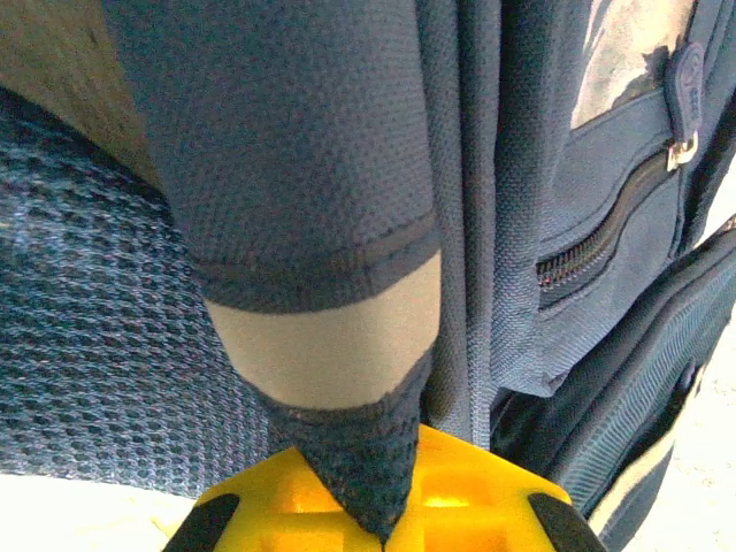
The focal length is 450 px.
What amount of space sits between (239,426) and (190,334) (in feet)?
0.086

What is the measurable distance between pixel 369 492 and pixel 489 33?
8.3 cm

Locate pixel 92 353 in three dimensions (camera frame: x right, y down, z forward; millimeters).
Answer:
(-54, 15, 89)

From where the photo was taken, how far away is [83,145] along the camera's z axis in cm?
8.0

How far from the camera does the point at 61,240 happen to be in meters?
0.081

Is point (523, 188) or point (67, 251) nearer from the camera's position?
point (67, 251)

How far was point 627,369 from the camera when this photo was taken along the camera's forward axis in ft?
0.687

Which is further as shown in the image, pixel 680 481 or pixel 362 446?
pixel 680 481

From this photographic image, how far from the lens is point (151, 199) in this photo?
0.087m

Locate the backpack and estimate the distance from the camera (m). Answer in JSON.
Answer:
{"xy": [299, 138], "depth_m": 0.050}

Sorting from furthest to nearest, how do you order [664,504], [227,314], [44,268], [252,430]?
1. [664,504]
2. [252,430]
3. [44,268]
4. [227,314]

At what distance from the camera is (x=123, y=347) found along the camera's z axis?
0.091m

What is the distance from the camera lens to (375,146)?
0.054 metres

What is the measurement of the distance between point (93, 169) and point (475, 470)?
8.3 centimetres

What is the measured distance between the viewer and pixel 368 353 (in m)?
0.060

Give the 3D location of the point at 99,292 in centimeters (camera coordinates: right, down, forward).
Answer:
(-5.1, 0.3, 8.6)

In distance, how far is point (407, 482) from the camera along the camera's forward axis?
66 millimetres

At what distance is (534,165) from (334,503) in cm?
8.3
